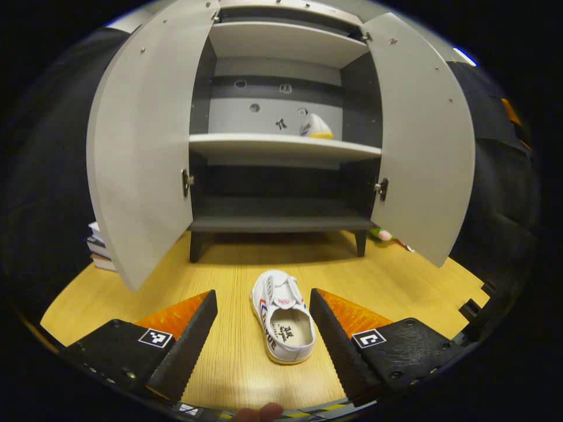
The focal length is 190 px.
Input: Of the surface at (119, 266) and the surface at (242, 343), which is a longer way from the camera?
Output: The surface at (242, 343).
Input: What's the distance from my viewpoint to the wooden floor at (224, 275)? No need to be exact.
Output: 0.42 meters.
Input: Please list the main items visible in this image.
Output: Open cabinet, white shoe, gripper fingers, wooden surface, stacked books
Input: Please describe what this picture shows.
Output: A wide-angle view shows a gripper positioned around a white shoe on a wooden surface, in front of a grey and white cabinet with its doors open.
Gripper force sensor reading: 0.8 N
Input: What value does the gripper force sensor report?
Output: 0.8 N
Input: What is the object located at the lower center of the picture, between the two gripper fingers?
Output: It is a white shoe with dark and red markings.
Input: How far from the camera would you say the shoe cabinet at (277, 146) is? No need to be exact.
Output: 0.44 meters.
